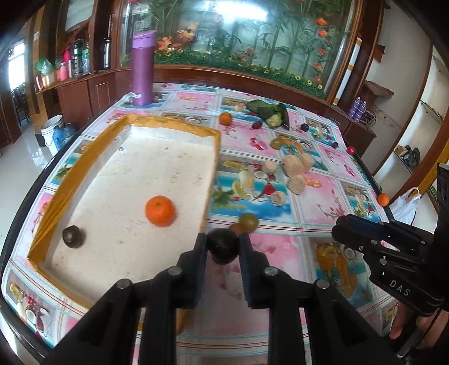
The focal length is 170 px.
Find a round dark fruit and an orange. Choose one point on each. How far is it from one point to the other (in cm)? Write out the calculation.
Round dark fruit: pixel (222, 241), depth ≈ 11.3 cm
Orange: pixel (159, 208), depth ≈ 17.8 cm
Offset in the image plane ≈ 6.9 cm
Depth offset = 17.8 - 11.3 = 6.5 cm
Total distance = √(offset in the image plane² + depth offset²) = √(6.9² + 6.5²) = 9.5 cm
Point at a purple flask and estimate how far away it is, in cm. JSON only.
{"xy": [142, 93], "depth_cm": 37.5}
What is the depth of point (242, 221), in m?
0.202
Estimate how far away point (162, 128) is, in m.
0.283
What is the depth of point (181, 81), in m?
1.047
